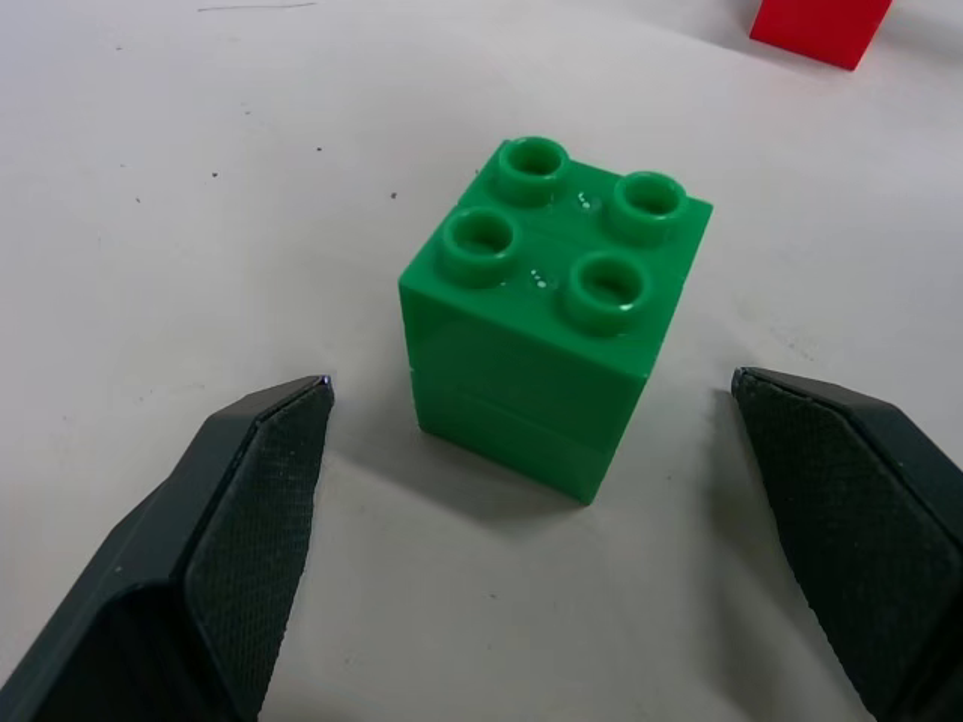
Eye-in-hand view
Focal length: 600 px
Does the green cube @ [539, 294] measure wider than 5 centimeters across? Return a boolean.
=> False
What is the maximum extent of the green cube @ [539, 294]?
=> 4.6 centimeters
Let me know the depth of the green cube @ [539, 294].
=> 7.2 centimeters
